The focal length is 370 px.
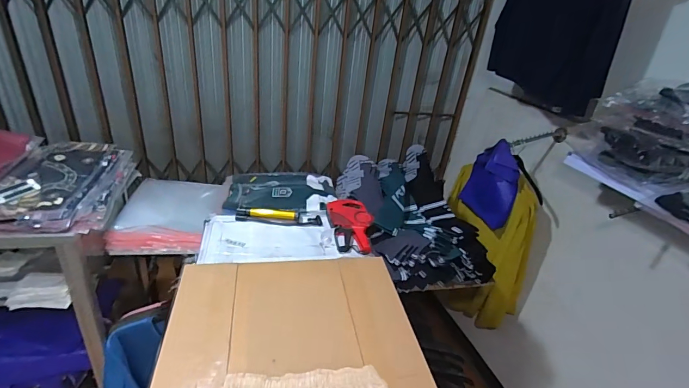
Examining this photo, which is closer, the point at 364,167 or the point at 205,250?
the point at 205,250

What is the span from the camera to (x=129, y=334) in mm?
1083

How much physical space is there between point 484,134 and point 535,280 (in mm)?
790

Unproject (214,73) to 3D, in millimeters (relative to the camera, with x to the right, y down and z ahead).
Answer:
(-681, -632, 1949)

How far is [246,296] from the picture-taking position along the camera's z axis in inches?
33.10

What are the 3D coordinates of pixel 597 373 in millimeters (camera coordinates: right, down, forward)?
(961, 681, 1412)

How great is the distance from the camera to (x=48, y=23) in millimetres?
1757

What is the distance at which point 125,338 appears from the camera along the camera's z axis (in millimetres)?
1082

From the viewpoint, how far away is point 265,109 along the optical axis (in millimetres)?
2090

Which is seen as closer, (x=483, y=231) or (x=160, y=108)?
(x=483, y=231)

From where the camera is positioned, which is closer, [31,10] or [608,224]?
[608,224]

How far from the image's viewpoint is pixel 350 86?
2102 millimetres

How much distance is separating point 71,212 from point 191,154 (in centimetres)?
129.7

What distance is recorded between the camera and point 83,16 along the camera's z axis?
175.3 cm

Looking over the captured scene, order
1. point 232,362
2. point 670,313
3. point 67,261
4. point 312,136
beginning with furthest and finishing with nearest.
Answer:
point 312,136, point 670,313, point 67,261, point 232,362

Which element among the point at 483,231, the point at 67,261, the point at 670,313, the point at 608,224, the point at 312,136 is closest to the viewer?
the point at 67,261

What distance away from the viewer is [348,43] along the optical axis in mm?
1987

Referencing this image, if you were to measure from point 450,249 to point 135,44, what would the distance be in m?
1.780

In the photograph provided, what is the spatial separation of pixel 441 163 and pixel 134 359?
1.894m

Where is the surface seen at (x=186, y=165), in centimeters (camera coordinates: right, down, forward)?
(-91.1, -16.5, 214.0)

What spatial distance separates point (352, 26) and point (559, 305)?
5.363 ft

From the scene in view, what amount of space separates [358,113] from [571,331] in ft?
4.859

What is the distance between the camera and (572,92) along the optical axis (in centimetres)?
126.6
